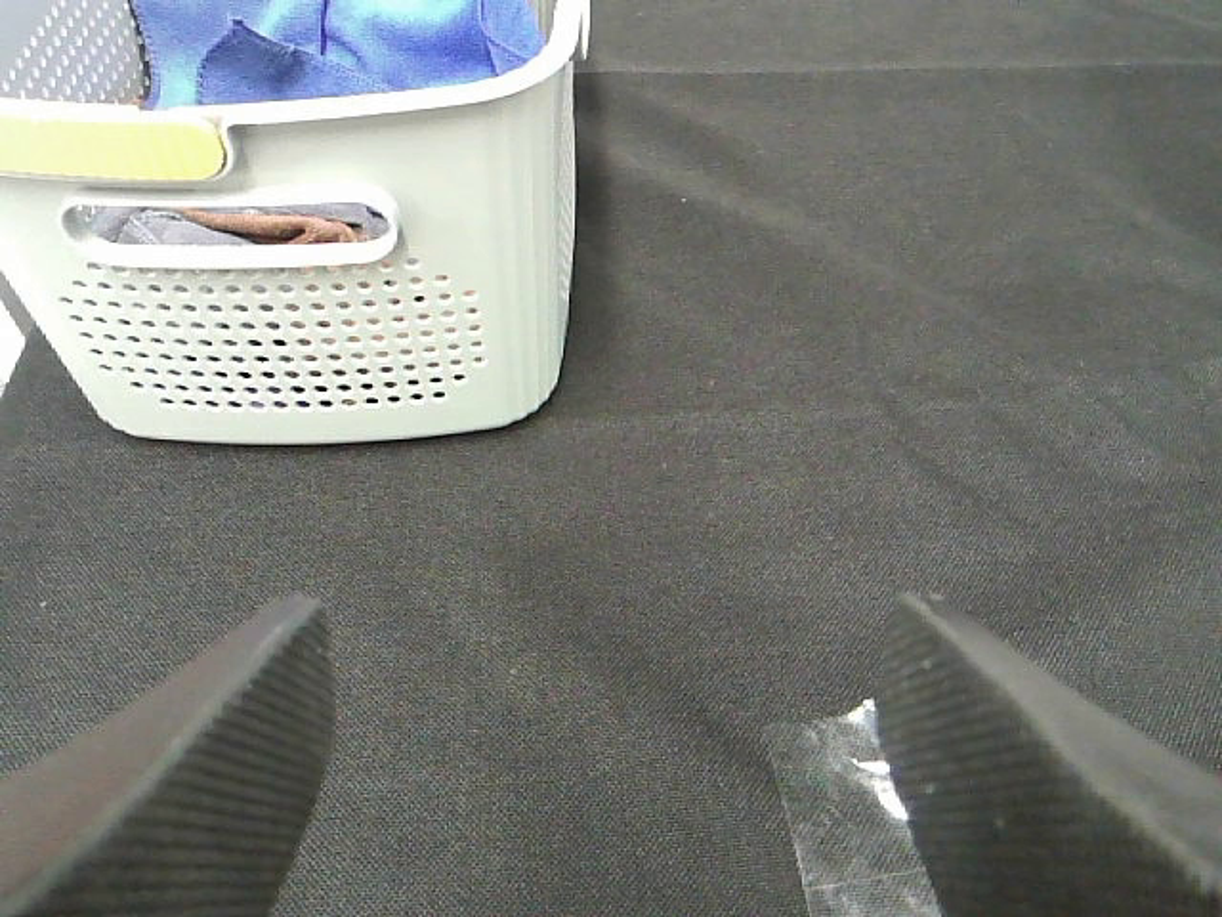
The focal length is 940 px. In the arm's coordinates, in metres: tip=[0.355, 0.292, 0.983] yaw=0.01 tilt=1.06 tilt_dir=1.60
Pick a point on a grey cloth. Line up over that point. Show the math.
Grey cloth: at (898, 333)
Spot straight below the gripper: below the image
Gap right in the image ≈ 0.156 m
Gap up in the image ≈ 0.311 m
Image right, in the arm's axes = (cos(yaw), sin(yaw)) = (cos(0.01), sin(0.01)) = (1.000, 0.010)
Image up, in the arm's axes = (-sin(yaw), cos(yaw)) = (-0.010, 1.000)
Move = gap right × image right + gap up × image up = 0.156 × (1.000, 0.010) + 0.311 × (-0.010, 1.000) = (0.153, 0.313) m
Target = tip + move = (0.355, 0.292) + (0.153, 0.313) = (0.508, 0.605) m
Distance to move = √(0.153² + 0.313²) = 0.348 m
Lined up to begin with (within 0.02 m)? 0.348 ≥ 0.02, so no
